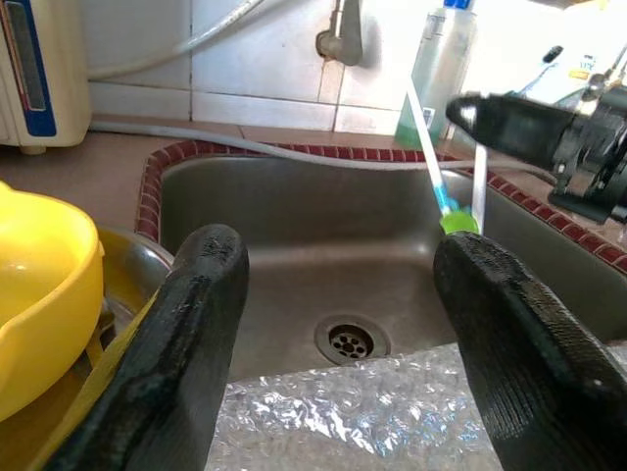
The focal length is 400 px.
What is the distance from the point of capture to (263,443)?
0.436 feet

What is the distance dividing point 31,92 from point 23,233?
17.9 centimetres

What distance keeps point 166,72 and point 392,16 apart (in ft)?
0.974

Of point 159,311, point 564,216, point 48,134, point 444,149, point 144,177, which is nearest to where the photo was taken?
point 159,311

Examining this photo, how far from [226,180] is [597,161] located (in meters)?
0.346

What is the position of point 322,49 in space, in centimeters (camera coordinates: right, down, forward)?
(0.8, -23.3, 49.4)

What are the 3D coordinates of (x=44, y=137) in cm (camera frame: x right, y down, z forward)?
(-21.1, -7.4, 30.2)

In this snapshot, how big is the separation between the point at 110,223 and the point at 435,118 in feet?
1.411

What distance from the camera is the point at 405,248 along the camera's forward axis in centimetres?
58.1

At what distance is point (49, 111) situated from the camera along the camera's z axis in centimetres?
29.5

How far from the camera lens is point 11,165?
0.313m

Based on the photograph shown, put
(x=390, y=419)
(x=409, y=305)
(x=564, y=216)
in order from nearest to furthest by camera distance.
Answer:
(x=390, y=419) → (x=564, y=216) → (x=409, y=305)

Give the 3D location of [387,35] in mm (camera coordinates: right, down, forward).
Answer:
(95, -265, 522)

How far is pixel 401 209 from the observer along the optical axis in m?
0.548

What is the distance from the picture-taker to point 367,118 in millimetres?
574

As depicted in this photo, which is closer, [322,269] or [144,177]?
[144,177]

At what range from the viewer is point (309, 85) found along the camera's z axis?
0.520m

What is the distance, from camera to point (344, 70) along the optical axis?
1.725ft

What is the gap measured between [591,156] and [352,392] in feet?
0.585

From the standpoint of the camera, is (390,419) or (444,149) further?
(444,149)

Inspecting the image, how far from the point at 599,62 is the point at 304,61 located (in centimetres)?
41.0

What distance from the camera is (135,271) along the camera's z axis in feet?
0.662

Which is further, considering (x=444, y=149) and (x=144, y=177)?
(x=444, y=149)
